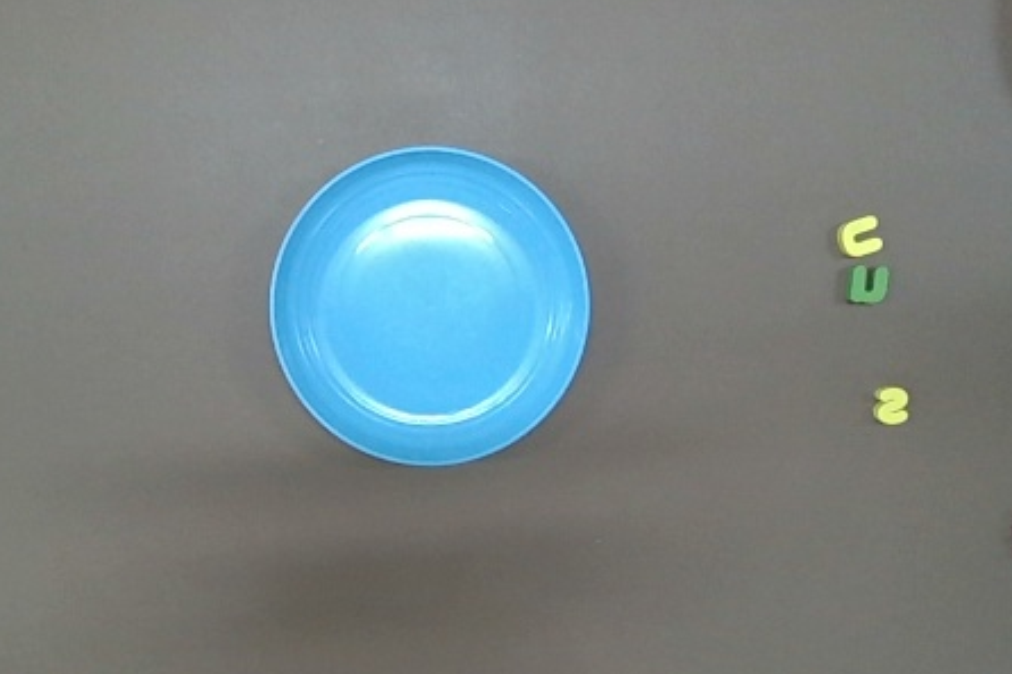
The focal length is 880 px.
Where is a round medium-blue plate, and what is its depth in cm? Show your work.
Location: (432, 307)
Edges: (268, 307), (591, 307)
Apparent size = 591 − 268 = 323 px
Actual size ≈ 19.9 cm
Distance = focal length × actual size / apparent size = 880 × 19.9 / 323 = 54.2 cm
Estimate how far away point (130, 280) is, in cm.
56.2
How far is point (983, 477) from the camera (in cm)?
58.7
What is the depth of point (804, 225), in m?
0.563
